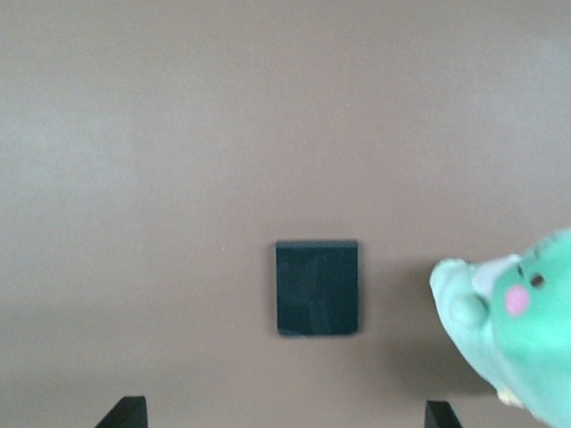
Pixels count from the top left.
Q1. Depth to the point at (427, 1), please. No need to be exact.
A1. about 41 cm

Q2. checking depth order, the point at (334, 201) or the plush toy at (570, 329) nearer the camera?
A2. the plush toy at (570, 329)

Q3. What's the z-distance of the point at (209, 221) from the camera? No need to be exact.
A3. about 42 cm

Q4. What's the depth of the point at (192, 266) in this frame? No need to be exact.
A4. about 43 cm

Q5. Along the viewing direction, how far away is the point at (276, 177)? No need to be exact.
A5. about 42 cm

